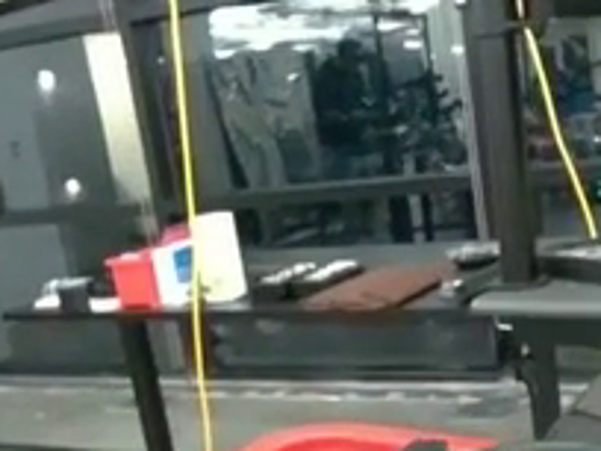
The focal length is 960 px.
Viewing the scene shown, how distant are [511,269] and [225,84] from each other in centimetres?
298.8

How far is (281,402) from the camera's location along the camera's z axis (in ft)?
12.008

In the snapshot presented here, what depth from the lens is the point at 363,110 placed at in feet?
12.392

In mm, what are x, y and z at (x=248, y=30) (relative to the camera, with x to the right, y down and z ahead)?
(-184, -766, 3991)

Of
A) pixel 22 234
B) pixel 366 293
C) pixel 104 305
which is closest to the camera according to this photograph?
pixel 366 293

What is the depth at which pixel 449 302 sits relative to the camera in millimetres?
1986

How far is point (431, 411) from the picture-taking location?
10.698ft

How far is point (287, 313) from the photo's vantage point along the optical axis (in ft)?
7.118

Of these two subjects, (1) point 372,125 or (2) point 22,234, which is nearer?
(1) point 372,125

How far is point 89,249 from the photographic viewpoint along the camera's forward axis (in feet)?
14.397

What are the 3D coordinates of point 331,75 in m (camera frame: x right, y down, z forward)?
(0.136, -0.579, 3.830)

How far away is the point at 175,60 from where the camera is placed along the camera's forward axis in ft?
12.692

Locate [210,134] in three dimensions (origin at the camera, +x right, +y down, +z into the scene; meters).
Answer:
(-0.350, -0.369, 4.144)

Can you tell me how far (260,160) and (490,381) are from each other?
1342 mm

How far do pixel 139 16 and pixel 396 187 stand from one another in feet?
4.191

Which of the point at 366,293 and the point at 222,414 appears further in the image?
the point at 222,414

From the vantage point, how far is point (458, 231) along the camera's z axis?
359.9cm

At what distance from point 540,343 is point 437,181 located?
8.332ft

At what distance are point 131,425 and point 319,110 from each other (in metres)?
1.434

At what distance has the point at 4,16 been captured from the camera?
4429 mm

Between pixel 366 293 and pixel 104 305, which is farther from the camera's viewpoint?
pixel 104 305

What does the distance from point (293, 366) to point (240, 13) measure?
1.425m

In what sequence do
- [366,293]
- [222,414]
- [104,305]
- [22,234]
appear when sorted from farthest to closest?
[22,234] > [222,414] > [104,305] > [366,293]
